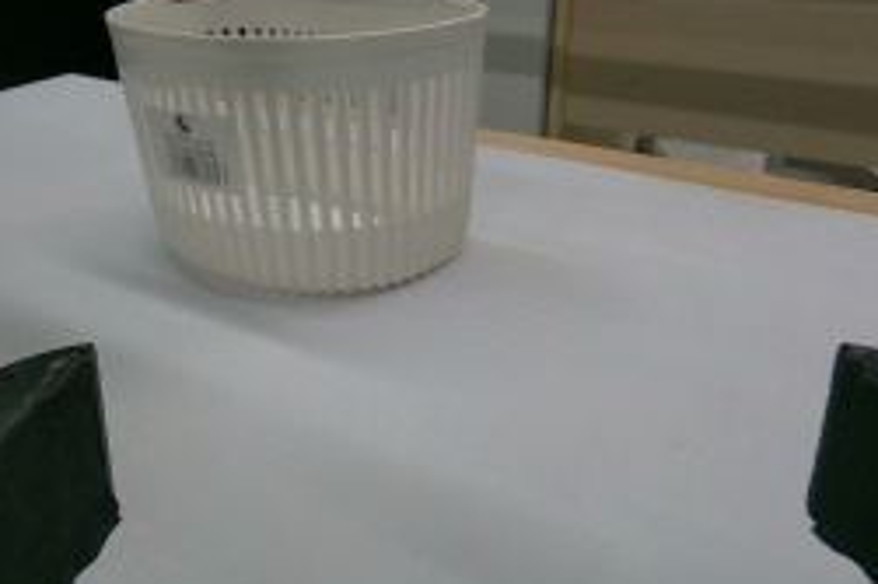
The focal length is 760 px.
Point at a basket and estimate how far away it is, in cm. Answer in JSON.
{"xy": [302, 89], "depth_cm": 26.1}
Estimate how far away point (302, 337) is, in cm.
28.3
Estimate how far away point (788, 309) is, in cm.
29.3
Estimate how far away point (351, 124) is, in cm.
27.2
